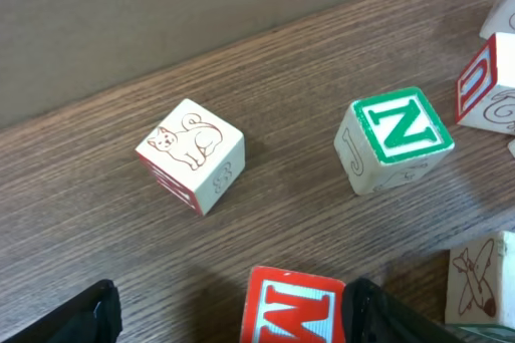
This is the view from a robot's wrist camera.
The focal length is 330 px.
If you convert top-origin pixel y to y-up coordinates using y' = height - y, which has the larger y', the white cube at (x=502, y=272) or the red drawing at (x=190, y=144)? the red drawing
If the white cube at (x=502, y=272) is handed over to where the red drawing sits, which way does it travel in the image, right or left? left
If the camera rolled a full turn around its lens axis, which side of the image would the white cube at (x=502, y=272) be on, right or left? right
